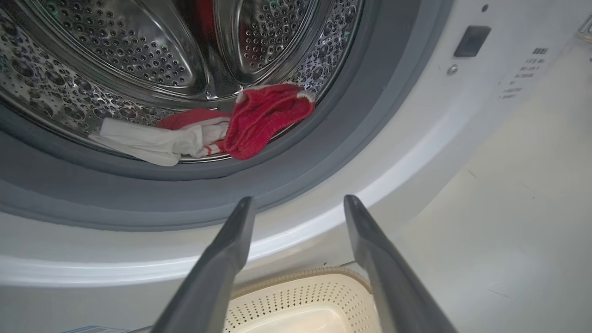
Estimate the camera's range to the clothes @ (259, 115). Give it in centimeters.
21.8
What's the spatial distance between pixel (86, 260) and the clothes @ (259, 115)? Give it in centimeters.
18.8
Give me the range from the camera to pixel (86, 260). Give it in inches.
7.0
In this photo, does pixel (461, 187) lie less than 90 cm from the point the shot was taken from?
Yes
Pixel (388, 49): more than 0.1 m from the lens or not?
Yes
